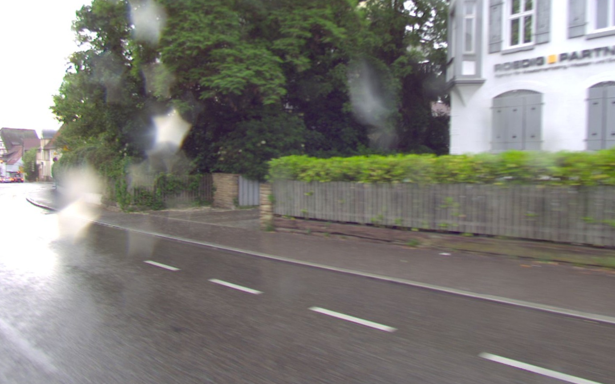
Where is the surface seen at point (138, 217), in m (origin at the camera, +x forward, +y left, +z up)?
(14.58, 5.41, -0.78)

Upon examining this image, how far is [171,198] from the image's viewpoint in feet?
54.5

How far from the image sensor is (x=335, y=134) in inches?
771

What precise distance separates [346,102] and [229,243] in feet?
22.8

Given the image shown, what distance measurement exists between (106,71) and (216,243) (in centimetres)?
817

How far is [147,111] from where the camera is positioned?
56.4 ft

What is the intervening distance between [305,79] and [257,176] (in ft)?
21.0

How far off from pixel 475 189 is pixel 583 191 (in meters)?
1.53

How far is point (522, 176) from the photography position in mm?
6999

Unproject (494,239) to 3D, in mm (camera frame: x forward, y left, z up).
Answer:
(6900, -2934, -727)

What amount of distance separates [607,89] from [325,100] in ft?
36.8

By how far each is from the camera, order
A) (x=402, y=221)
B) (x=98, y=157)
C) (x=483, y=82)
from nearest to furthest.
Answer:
(x=402, y=221) < (x=483, y=82) < (x=98, y=157)

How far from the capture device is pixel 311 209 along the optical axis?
31.8ft

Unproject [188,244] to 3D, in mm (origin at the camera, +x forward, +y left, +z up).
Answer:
(17027, 4456, -1898)

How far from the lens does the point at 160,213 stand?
15341mm

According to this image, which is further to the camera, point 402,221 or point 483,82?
point 483,82

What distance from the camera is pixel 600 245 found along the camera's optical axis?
602 cm

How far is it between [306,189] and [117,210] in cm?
990

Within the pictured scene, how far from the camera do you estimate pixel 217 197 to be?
667 inches

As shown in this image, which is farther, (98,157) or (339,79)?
(339,79)

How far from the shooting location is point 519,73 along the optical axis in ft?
47.2

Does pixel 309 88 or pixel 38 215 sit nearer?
pixel 38 215

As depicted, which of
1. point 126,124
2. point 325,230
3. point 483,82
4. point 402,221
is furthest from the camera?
point 126,124
